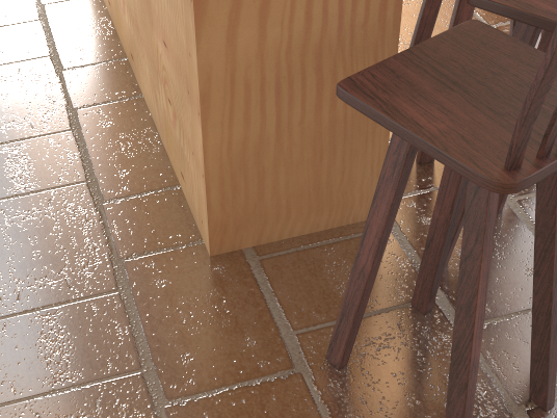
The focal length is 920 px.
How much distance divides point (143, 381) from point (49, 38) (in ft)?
5.92

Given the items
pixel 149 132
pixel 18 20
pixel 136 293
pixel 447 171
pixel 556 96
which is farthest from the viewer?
pixel 18 20

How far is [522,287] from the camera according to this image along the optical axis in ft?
8.50

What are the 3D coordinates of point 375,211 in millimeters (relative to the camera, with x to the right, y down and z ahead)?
(207, 6, 2005)

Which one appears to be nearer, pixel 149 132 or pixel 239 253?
pixel 239 253

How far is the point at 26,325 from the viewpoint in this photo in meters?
2.47

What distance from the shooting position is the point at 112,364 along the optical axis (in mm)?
2366

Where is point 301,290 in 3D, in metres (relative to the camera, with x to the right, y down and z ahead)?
(0.06, 0.23, 2.57)

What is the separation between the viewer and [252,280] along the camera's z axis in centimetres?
260

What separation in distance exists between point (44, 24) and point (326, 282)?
1830 mm

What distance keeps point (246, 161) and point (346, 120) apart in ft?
0.96

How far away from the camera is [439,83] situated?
71.2 inches

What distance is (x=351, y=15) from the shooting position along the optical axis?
7.59ft

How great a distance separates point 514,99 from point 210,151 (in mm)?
912

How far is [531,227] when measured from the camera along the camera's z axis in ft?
9.11

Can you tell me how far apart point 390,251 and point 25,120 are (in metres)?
1.38

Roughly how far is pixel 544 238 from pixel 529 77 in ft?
1.17

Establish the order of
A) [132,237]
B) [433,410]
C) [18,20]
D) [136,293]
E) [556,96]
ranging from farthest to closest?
1. [18,20]
2. [132,237]
3. [136,293]
4. [433,410]
5. [556,96]

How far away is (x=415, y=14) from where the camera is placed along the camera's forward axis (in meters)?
3.73

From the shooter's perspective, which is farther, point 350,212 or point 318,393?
point 350,212

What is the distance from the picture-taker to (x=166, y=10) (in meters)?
2.49

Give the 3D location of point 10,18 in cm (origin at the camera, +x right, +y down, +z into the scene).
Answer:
(-111, -79, 375)

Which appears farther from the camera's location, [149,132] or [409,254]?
[149,132]
